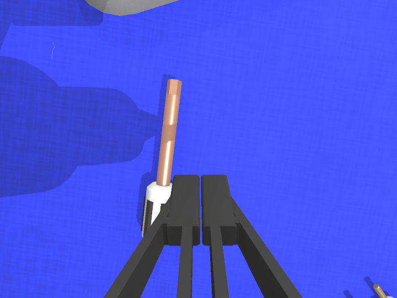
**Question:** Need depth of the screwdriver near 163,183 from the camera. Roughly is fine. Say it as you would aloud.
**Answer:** seventeen centimetres

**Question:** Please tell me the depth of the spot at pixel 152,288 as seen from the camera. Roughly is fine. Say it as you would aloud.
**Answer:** nineteen centimetres

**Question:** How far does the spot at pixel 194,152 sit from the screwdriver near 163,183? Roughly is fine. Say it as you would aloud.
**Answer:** three centimetres

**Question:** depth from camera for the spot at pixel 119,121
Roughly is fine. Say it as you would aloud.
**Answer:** eighteen centimetres

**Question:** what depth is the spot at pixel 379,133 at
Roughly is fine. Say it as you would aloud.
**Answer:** eighteen centimetres

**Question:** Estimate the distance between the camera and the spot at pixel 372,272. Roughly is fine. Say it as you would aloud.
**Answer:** nineteen centimetres

